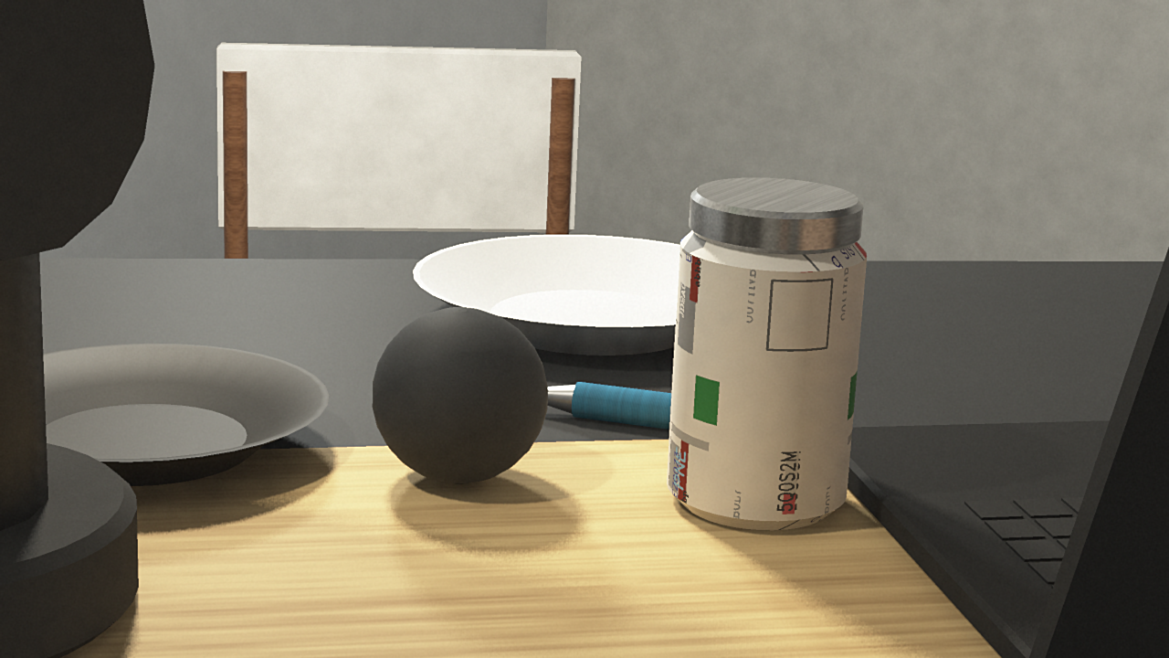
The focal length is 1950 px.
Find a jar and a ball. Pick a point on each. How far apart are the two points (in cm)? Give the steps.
Jar: at (766, 352), depth ≈ 68.7 cm
Ball: at (459, 395), depth ≈ 70.7 cm
Difference across the image ≈ 11.0 cm
Depth difference = 70.7 - 68.7 = 2.0 cm
Total distance = sqrt(difference across the image^2 + depth difference^2) = sqrt(11.0^2 + 2.0^2) = 11.2 cm
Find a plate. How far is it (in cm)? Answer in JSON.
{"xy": [565, 289], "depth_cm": 101.0}
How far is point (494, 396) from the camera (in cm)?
71.1
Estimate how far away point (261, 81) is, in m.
2.245
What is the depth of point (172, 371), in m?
0.820
